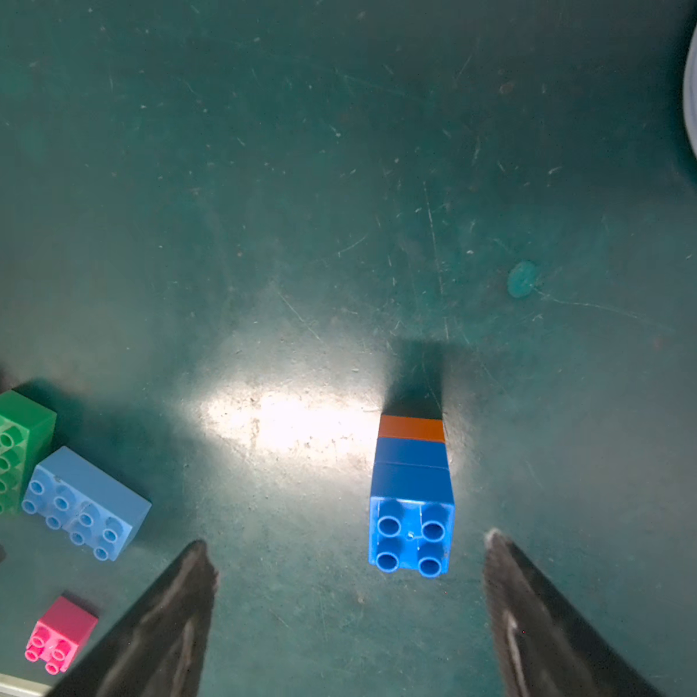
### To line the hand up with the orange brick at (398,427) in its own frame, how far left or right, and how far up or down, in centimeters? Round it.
It's 3 centimeters right and 3 centimeters down in the gripper's frame.

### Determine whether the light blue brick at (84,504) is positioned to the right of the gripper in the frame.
no

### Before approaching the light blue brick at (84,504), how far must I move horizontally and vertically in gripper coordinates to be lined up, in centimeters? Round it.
Shift 15 centimeters left and 9 centimeters down.

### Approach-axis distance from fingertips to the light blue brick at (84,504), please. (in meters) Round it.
That'd be 0.10 meters.

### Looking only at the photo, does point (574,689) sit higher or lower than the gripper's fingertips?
In the photo, point (574,689) appears lower than the gripper's fingertips.

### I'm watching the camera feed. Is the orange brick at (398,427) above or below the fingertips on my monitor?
The orange brick at (398,427) appears above the fingertips in the camera image.

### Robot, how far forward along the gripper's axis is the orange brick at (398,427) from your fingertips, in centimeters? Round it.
Something like 9 centimeters.

